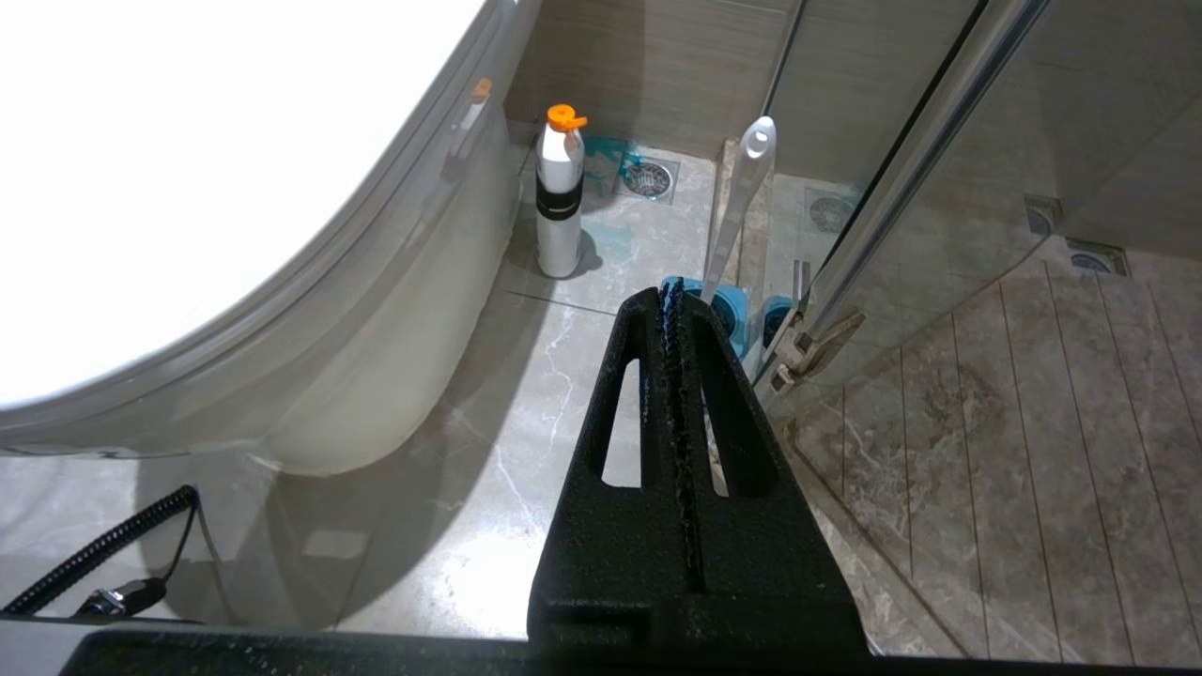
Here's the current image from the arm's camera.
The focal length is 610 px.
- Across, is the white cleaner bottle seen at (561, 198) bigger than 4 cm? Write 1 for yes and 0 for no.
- 1
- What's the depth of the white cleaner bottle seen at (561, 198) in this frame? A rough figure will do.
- Close to 70 cm.
